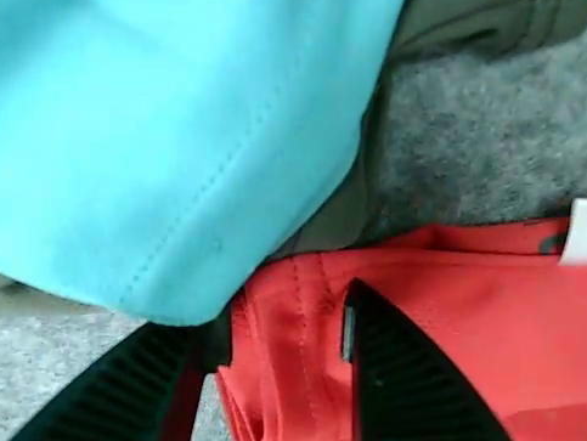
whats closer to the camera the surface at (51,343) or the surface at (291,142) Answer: surface at (291,142)
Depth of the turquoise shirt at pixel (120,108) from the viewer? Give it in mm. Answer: 72
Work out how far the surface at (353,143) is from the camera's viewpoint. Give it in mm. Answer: 88
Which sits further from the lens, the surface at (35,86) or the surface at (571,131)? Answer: surface at (571,131)
